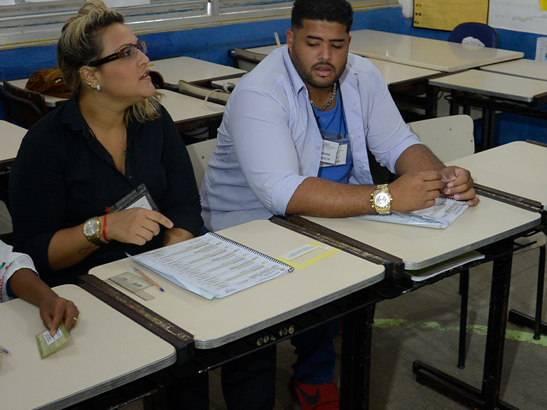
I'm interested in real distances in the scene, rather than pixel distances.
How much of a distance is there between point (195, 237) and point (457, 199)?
755mm

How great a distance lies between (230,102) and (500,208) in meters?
0.86

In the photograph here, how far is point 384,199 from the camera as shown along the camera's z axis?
6.95 feet

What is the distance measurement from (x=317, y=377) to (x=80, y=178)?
0.98 meters

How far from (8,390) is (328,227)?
1.00m

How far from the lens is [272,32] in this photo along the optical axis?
17.2 ft

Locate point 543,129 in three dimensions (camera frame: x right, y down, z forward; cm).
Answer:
(180, -51, 532)

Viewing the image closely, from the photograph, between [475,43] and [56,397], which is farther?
[475,43]

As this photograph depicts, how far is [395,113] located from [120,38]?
1.00 metres

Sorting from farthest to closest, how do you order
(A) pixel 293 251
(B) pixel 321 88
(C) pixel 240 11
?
(C) pixel 240 11 → (B) pixel 321 88 → (A) pixel 293 251

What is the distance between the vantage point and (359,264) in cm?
184

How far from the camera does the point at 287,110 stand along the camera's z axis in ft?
7.75

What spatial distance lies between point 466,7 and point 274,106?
371 cm

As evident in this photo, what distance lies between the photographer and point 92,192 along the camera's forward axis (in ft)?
6.91

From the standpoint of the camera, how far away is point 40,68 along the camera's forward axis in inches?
166

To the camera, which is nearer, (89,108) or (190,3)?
(89,108)

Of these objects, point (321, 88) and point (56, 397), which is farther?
point (321, 88)

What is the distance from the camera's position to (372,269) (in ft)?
5.95

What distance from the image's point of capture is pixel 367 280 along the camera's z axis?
5.82 ft

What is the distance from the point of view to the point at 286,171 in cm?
222

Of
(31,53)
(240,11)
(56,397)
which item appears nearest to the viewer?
(56,397)

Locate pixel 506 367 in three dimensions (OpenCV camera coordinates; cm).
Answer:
(85, 59, 289)

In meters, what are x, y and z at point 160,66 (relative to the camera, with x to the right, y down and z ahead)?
(-0.64, -0.79, 4.47)
